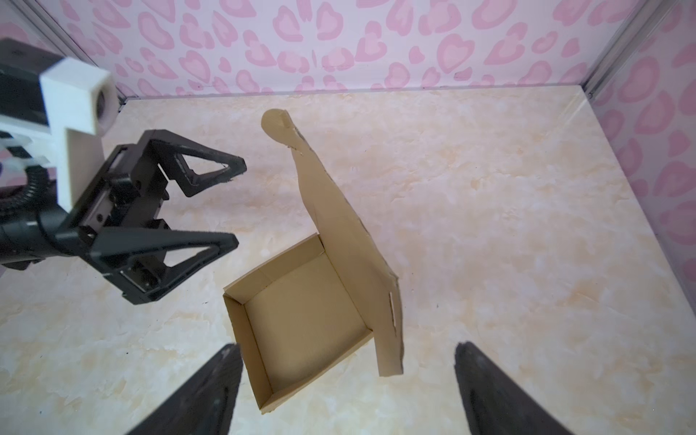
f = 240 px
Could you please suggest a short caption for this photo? A robot gripper reaches toward an open cardboard box on a marbled surface.
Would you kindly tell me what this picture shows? It shows an open brown cardboard box with its lid raised on a pale marbled surface, with a black and white robot gripper at the left, dark gripper fingers at the bottom edge and pink heart-patterned walls behind.
Let me check the distance from the tray seen at (305, 312) to the spot at (431, 36). 551 mm.
The spot at (521, 356) or the spot at (431, 36): which one is farther away from the camera? The spot at (431, 36).
How far back from the lens is the spot at (149, 318)? 389 mm.
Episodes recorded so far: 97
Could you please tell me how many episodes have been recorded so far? So far, 97 episodes have been recorded.
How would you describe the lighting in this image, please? Bright and fairly even
How far away from the viewer does the spot at (627, 274) sit? 341 mm.
